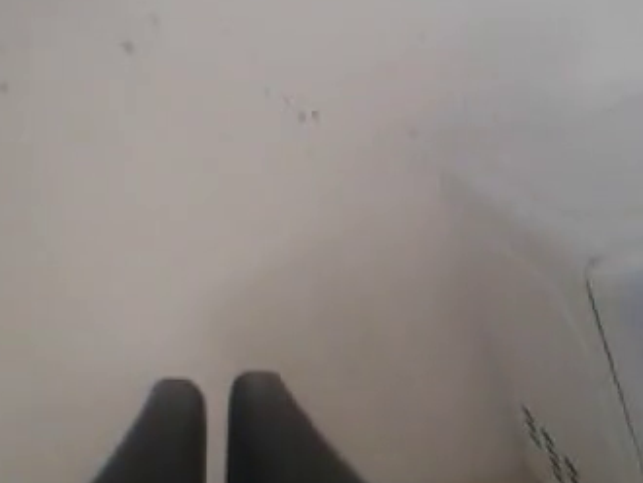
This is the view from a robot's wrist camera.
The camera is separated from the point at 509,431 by 28 in.
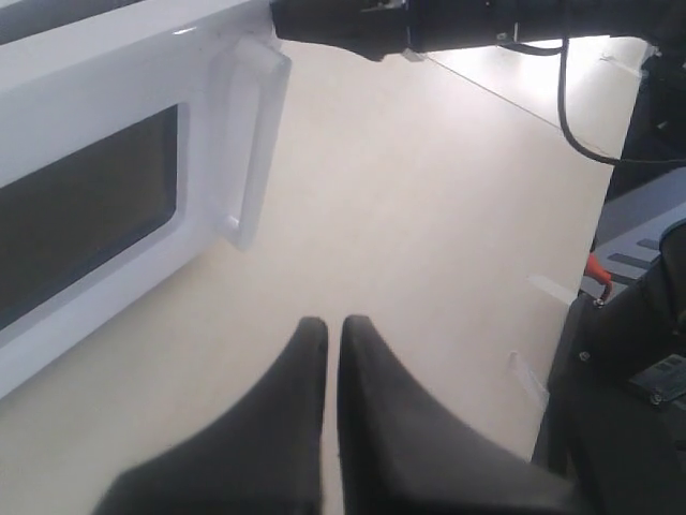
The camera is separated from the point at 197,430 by 16 in.
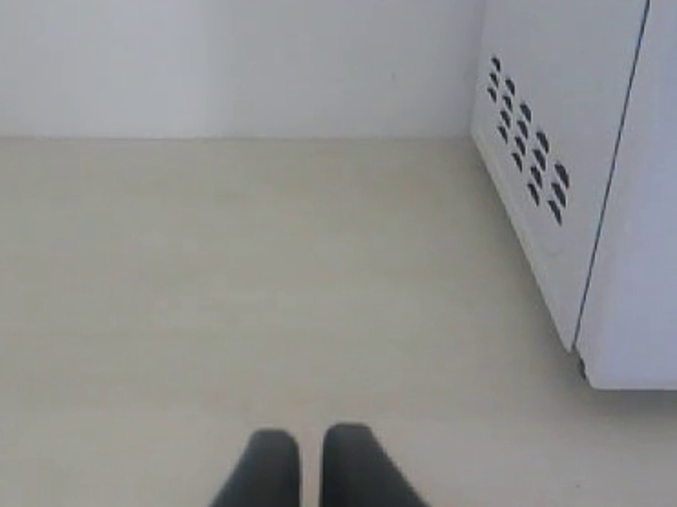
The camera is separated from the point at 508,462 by 15 in.
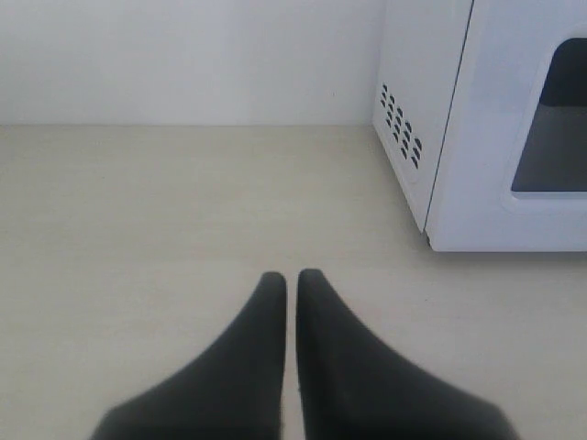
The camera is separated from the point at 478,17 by 12 in.
